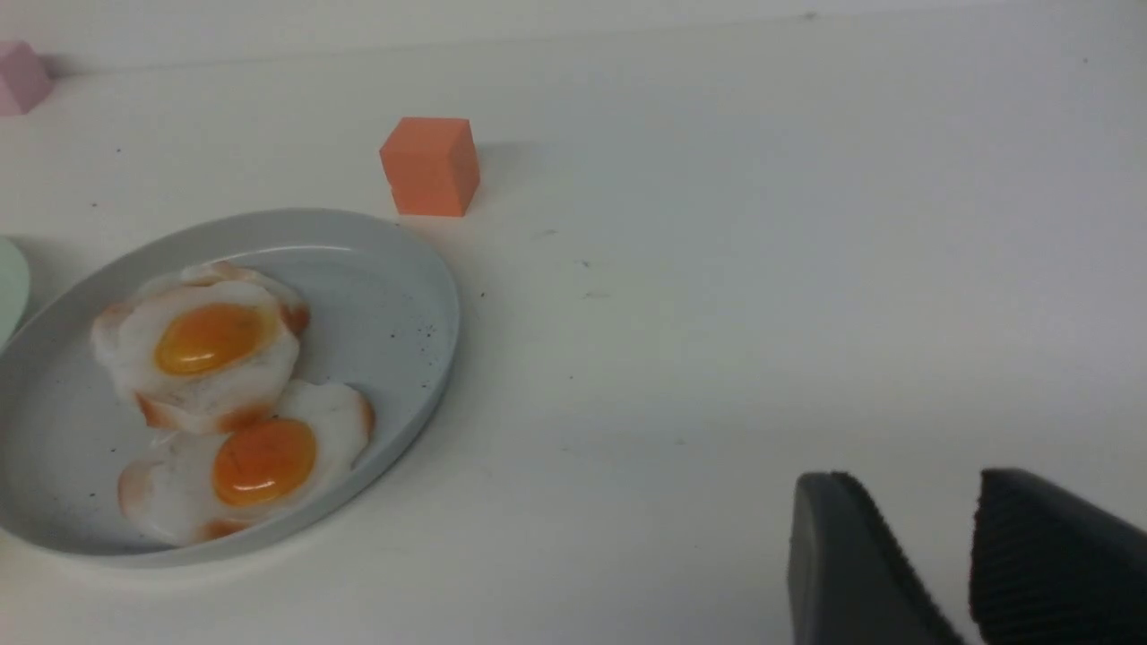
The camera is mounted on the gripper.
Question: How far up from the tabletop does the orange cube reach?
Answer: I'd say 36 millimeters.

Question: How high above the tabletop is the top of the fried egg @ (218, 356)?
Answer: It reaches 24 millimeters.

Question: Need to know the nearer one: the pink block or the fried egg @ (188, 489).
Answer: The fried egg is closer to the camera.

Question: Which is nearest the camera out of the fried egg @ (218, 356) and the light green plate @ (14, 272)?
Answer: The fried egg is nearer.

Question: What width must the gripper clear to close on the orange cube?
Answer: roughly 47 millimeters

